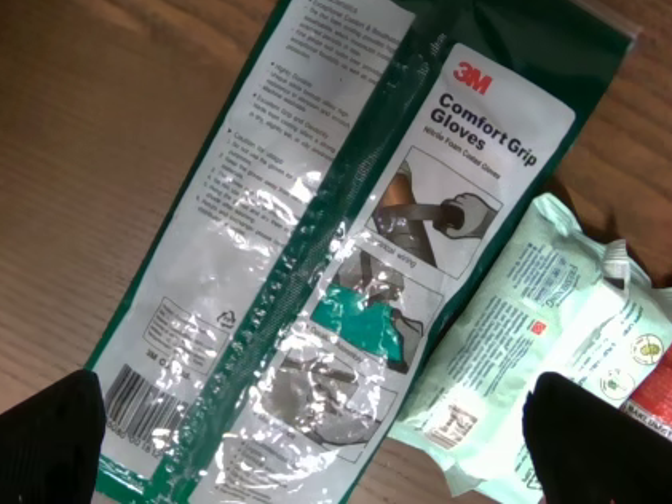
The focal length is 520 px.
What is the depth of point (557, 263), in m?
0.212
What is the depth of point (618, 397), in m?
0.214
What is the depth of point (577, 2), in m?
0.218
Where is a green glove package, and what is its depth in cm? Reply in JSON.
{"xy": [428, 72], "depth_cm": 21.1}
